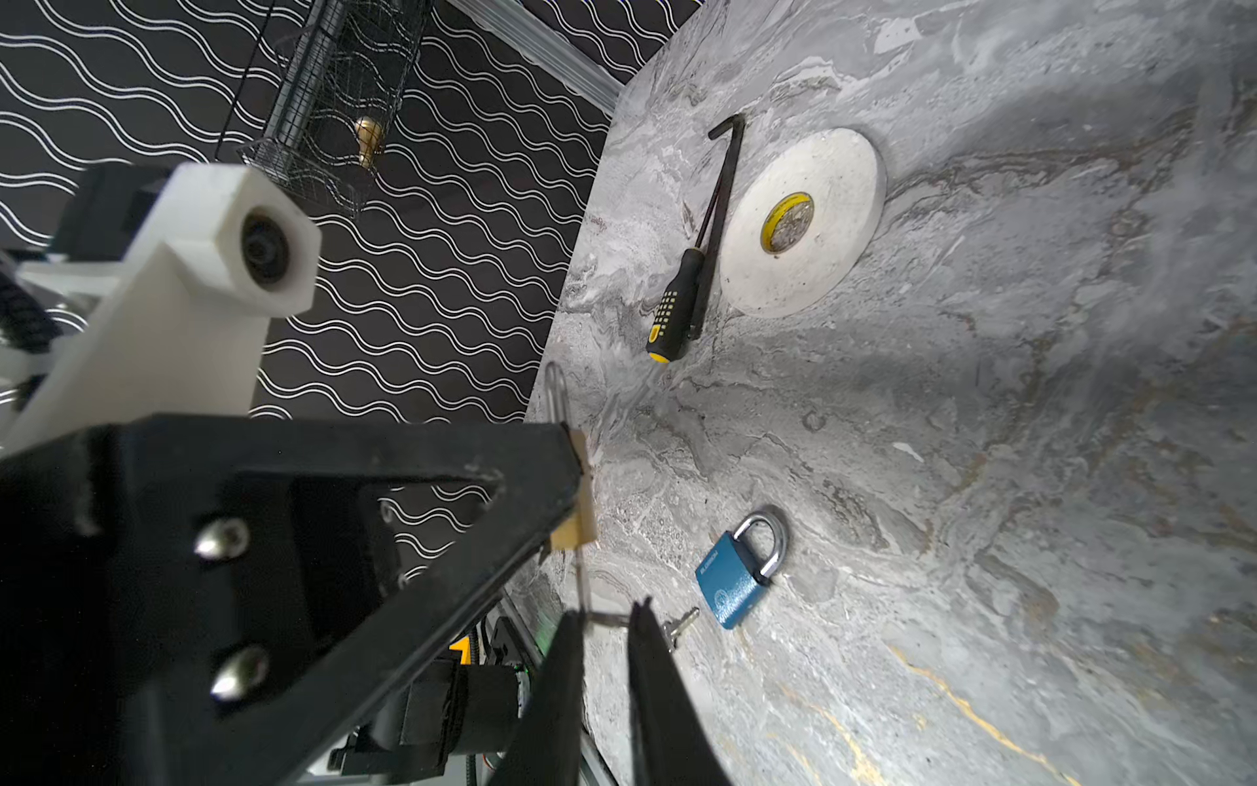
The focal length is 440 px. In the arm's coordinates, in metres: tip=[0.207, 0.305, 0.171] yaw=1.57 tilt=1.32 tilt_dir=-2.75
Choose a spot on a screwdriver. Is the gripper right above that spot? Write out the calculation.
Screwdriver: pixel (674, 310)
Where the gripper would land: (602, 633)
Gap right in the image ≈ -0.090 m (measured in the arm's xy plane; from this camera angle, the point appears right of the landing spot)
Gap up in the image ≈ 0.240 m
Image right, in the arm's axes = (cos(yaw), sin(yaw)) = (cos(1.57), sin(1.57)) = (0.001, 1.000)
Image up, in the arm's axes = (-sin(yaw), cos(yaw)) = (-1.000, 0.001)
Move = gap right · image right + gap up · image up = -0.090 · (0.001, 1.000) + 0.240 · (-1.000, 0.001) = (-0.240, -0.090) m
New position = tip + move = (0.207, 0.305) + (-0.240, -0.090) = (-0.033, 0.215) m
Distance to move = √((-0.240)² + (-0.090)²) = 0.256 m
Lined up (within 0.02 m)? 0.256 ≥ 0.02, so no
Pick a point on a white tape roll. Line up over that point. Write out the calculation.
White tape roll: pixel (837, 184)
Where the gripper would land: (602, 633)
Gap right in the image ≈ 0.046 m
Gap up in the image ≈ 0.232 m
Image right, in the arm's axes = (cos(yaw), sin(yaw)) = (cos(1.57), sin(1.57)) = (0.001, 1.000)
Image up, in the arm's axes = (-sin(yaw), cos(yaw)) = (-1.000, 0.001)
Move = gap right · image right + gap up · image up = 0.046 · (0.001, 1.000) + 0.232 · (-1.000, 0.001) = (-0.232, 0.046) m
New position = tip + move = (0.207, 0.305) + (-0.232, 0.046) = (-0.025, 0.351) m
Distance to move = √((-0.232)² + 0.046²) = 0.237 m
Lined up before moving (within 0.02 m)? 0.237 ≥ 0.02, so no
